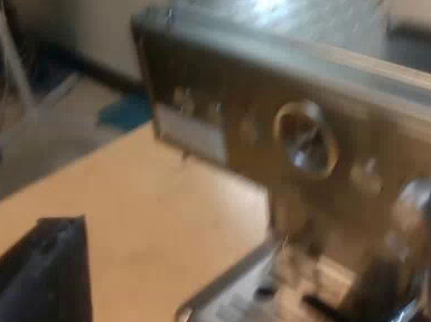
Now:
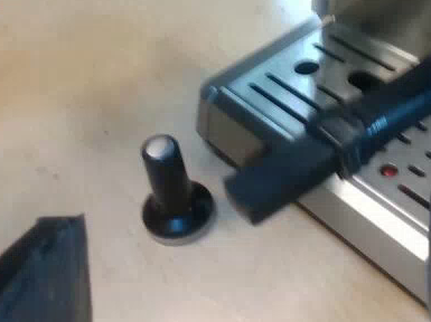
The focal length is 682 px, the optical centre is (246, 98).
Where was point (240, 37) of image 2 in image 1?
[200, 253]
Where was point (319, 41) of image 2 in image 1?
[273, 268]
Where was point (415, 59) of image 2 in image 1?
[353, 283]
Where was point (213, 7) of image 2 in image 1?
[174, 223]
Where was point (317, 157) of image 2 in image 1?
out of view
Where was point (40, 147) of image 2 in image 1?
out of view
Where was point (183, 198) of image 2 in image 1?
out of view
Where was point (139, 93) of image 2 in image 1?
[112, 314]
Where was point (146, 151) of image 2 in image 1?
out of view
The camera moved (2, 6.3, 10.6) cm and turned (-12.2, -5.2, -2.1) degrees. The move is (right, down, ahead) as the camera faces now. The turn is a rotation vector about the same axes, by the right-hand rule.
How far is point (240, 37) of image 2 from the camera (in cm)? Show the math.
In image 1: (200, 253)
Lens distortion: small
Without the rotation = (200, 253) rotated by (12.2, 5.2, 2.1) degrees = (260, 104)
Disparity in y = 104 - 37 = 67 px
Pixels from centre = 104 - 98 = 6 px
Depth = (focal length · move down - pixels from centre · move ahead) / disparity = (682 · 6.3 - 6 · 10.6) / 67 = (4296.6 - 63.6) / 67 = 4233 / 67 = 63.2 cm
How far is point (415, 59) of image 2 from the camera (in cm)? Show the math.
In image 1: (353, 283)
Lens distortion: small
Without the rotation = (353, 283) rotated by (12.2, 5.2, 2.1) degrees = (409, 140)
Disparity in y = 140 - 59 = 81 px
Pixels from centre = 140 - 98 = 42 px
Depth = (focal length · move down - pixels from centre · move ahead) / disparity = (682 · 6.3 - 42 · 10.6) / 81 = (4296.6 - 445.2) / 81 = 3851.4 / 81 = 47.5 cm
